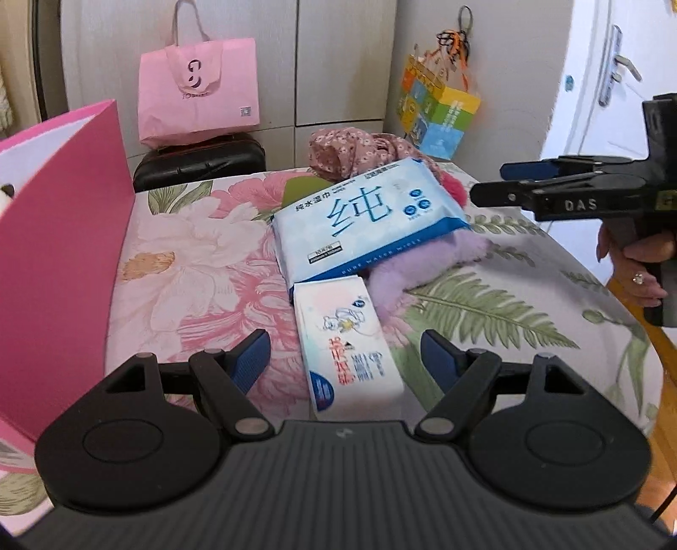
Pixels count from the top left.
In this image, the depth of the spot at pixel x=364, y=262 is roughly 185 mm.
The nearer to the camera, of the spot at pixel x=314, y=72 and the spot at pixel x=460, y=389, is the spot at pixel x=460, y=389.
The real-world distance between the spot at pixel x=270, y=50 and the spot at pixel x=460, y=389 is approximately 943 mm.
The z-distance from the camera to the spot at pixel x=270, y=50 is 734 mm.
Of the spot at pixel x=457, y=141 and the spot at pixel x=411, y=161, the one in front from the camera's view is the spot at pixel x=411, y=161.
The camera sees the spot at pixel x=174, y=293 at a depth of 188 mm.
